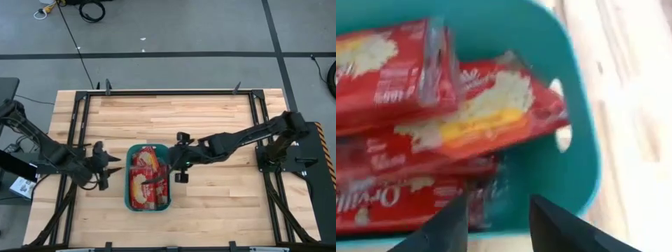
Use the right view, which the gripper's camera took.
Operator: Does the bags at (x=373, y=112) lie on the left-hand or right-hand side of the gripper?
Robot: Pretty sure it's left.
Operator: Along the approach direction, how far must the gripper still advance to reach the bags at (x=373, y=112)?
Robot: Close to 8 cm.
